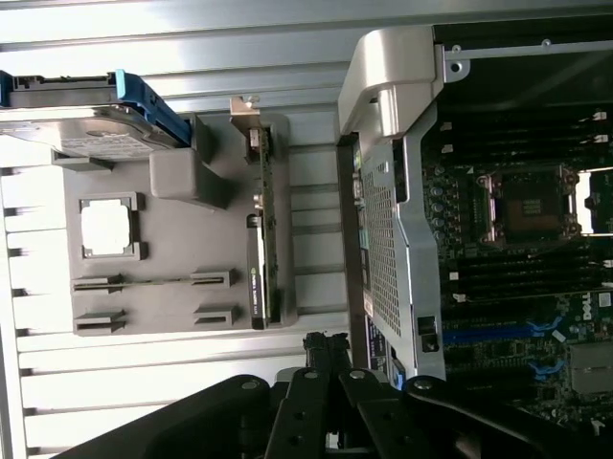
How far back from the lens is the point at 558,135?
0.353 meters
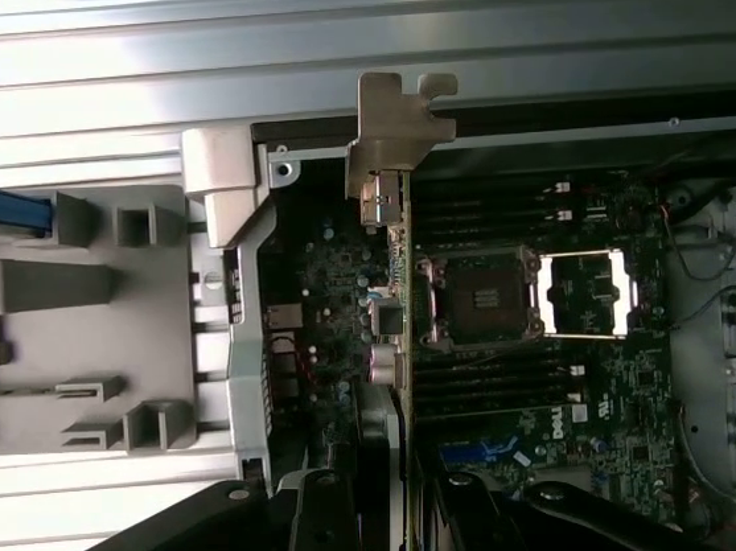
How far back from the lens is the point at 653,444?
0.409 meters
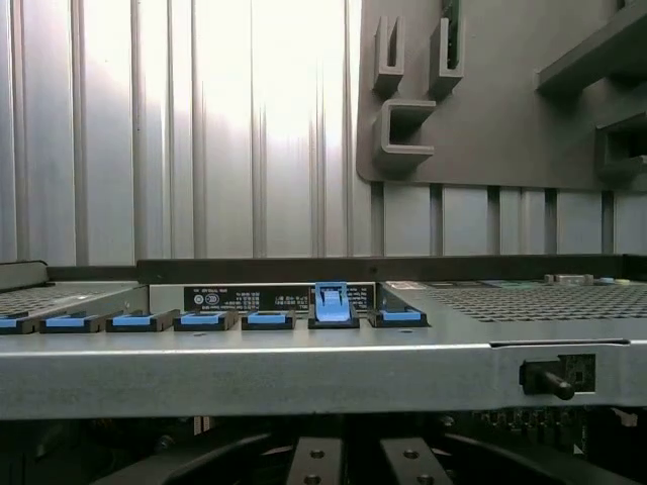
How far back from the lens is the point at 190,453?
0.085 meters
